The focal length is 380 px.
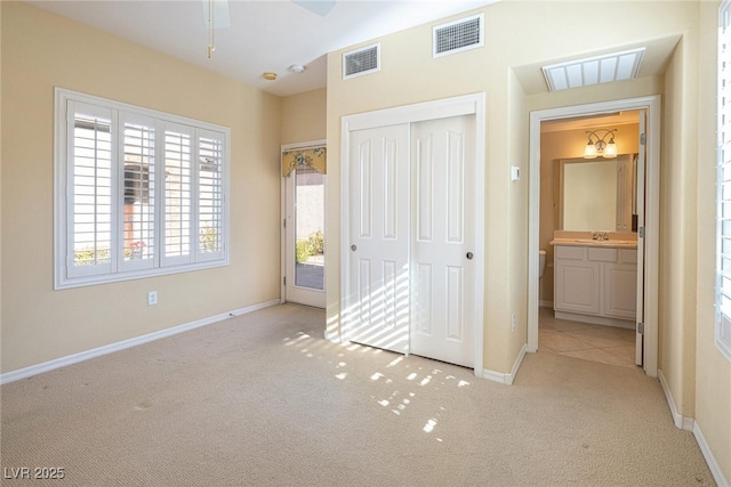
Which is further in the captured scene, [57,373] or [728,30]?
[57,373]

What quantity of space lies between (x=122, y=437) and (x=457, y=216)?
2.58 m

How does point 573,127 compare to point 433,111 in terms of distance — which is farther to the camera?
point 573,127

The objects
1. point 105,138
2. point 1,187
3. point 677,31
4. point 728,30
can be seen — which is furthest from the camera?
point 105,138

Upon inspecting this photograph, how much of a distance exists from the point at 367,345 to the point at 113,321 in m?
2.30

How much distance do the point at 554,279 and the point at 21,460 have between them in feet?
16.0

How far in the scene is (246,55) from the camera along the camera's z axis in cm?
371

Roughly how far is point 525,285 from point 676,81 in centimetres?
181

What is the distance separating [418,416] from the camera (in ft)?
7.54

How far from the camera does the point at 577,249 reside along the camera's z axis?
4.42 metres

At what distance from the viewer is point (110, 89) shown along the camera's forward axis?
3322 mm

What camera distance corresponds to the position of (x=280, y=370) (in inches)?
118

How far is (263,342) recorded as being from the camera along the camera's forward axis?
11.9ft

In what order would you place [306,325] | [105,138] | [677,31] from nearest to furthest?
[677,31]
[105,138]
[306,325]

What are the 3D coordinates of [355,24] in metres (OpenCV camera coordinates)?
(-0.08, -1.76, 3.06)

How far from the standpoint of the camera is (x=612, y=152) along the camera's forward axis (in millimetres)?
4641

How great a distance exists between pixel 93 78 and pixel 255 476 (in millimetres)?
3383

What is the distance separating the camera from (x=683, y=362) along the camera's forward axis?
2.16 meters

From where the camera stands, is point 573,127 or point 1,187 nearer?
point 1,187

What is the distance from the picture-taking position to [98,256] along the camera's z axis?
3281 millimetres

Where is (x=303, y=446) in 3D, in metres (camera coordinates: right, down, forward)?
(-0.33, 1.07, 2.00)

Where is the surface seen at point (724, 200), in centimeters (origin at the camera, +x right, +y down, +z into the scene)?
(162, -20, 171)

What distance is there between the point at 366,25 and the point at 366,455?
306 centimetres
